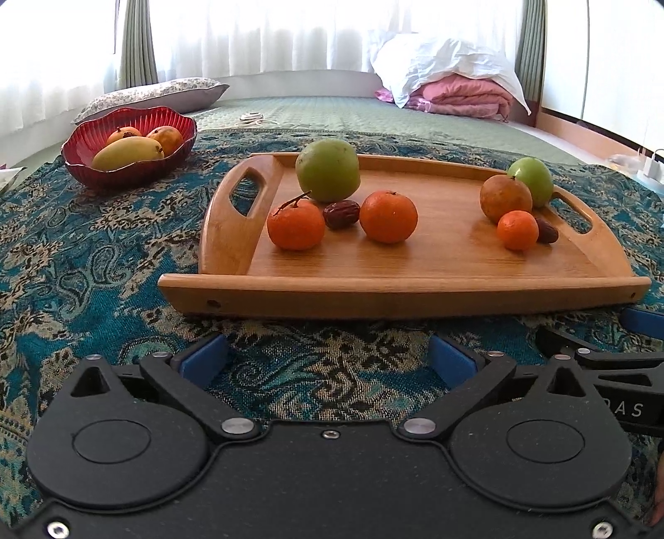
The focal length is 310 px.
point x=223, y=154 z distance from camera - 43.1 cm.
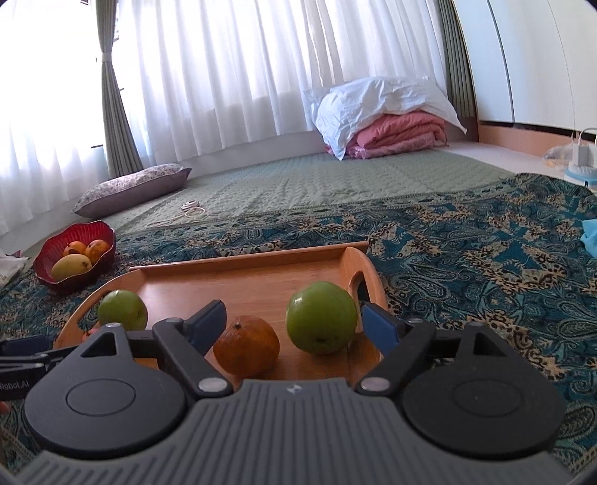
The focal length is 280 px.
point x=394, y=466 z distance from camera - 3.3 cm.
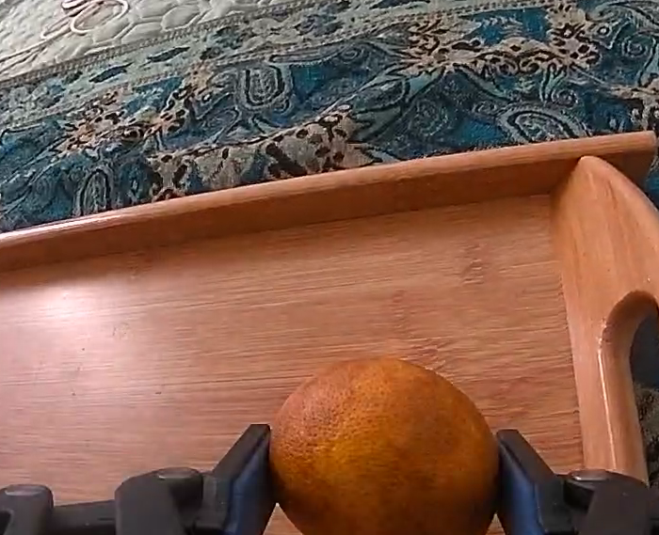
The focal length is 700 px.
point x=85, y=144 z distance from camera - 41.1 cm.
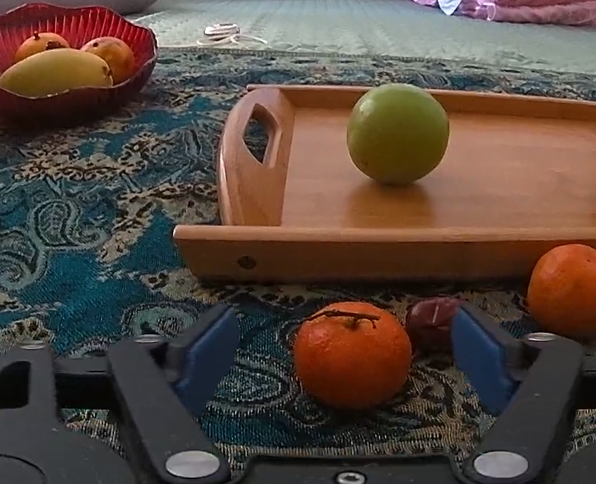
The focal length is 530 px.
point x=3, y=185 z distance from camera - 32.0 cm.
